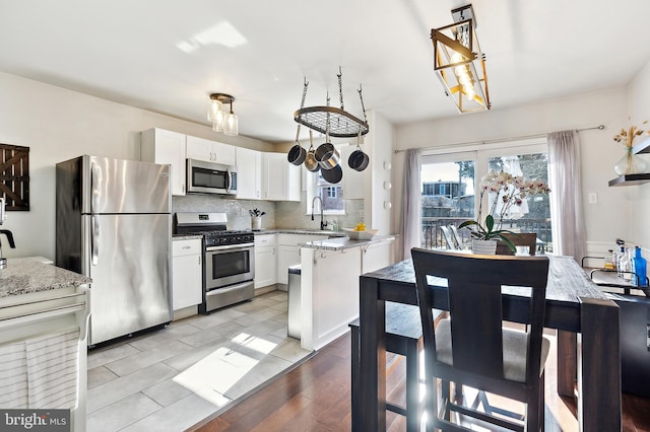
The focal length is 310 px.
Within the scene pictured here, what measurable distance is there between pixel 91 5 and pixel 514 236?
129 inches

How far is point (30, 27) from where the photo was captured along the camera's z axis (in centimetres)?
218

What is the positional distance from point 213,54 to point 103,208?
5.62ft

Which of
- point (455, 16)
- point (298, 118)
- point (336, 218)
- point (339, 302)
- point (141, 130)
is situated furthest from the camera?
point (336, 218)

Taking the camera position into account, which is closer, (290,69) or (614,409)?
(614,409)

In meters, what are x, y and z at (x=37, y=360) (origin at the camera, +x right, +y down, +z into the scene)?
(-1.35, 0.68, 1.44)

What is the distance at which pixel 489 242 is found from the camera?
167 cm

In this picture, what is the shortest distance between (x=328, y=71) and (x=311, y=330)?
2.35m

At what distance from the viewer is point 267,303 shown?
419 cm

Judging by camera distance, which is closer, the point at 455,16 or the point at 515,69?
the point at 455,16

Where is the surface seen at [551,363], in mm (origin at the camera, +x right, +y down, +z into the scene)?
(1873, 1219, 2543)

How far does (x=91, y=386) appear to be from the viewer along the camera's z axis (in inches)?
86.1

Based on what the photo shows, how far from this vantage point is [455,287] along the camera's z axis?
1.10 meters

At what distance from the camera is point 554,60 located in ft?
8.66

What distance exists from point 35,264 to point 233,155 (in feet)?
9.12

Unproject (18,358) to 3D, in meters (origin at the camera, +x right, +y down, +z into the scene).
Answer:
(-1.39, 0.65, 1.40)

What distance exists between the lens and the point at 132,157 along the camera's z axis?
3746 millimetres

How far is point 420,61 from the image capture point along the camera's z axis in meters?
2.67

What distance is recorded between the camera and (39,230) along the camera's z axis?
3.04 meters

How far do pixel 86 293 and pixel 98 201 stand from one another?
1535 mm

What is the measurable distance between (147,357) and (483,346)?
2.71 metres

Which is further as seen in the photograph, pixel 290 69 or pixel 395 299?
pixel 290 69

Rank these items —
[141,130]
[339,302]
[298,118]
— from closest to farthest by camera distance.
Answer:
[298,118]
[339,302]
[141,130]
